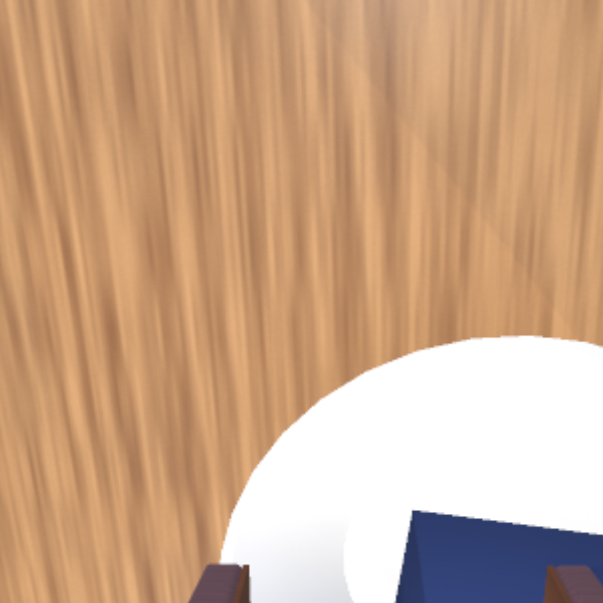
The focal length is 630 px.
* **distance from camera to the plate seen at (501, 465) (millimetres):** 169
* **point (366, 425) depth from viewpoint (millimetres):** 158
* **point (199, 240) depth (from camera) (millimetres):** 167
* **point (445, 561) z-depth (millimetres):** 151
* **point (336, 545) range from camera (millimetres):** 178
